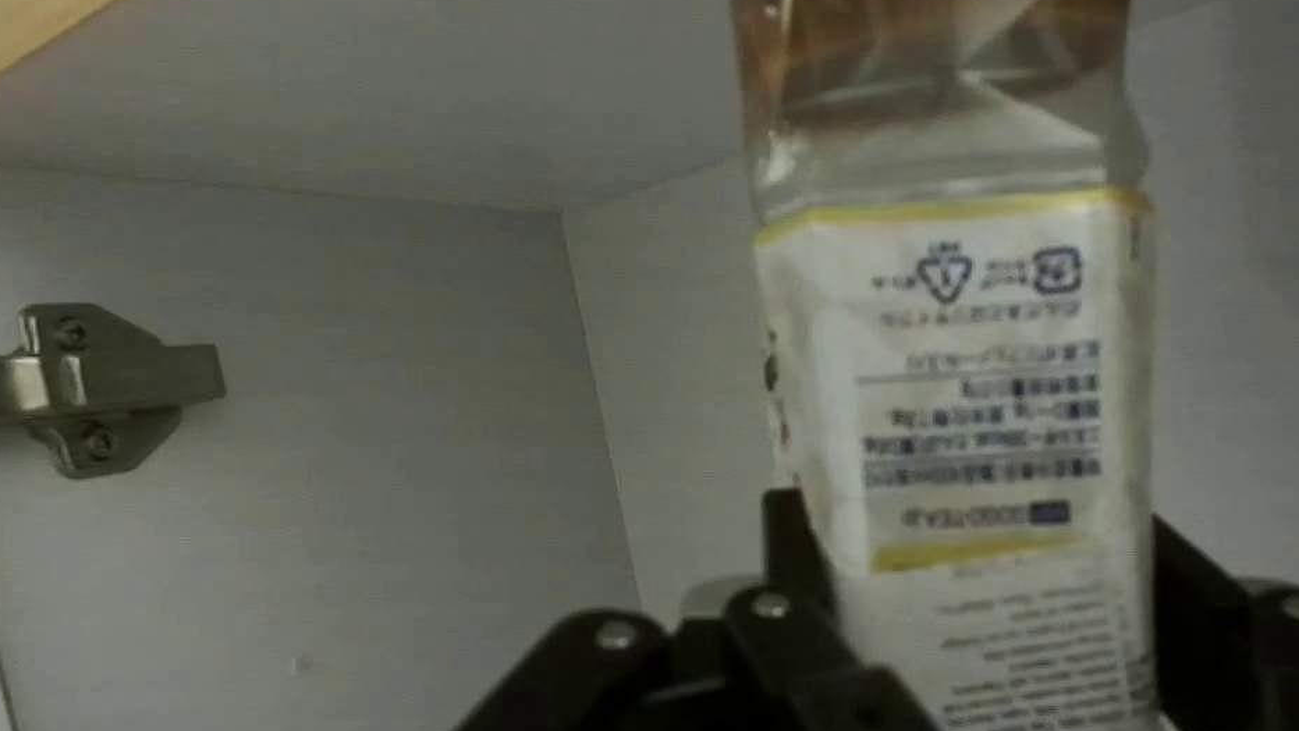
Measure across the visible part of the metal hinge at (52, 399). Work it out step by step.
Real span ≈ 4.3 cm
Edges: (52, 304), (52, 454)
Span in pixels = 454 - 304 = 150 px
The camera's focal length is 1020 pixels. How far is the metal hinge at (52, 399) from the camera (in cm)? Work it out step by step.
Distance from the camera = focal length × real span / span in pixels = 1020 × 4.3 / 150 = 29.2 cm
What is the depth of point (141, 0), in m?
0.210
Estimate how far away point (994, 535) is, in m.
0.135
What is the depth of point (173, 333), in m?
0.320
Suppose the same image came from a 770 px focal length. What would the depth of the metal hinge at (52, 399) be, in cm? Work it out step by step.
Distance from the camera = focal length × real span / span in pixels = 770 × 4.3 / 150 = 22.1 cm
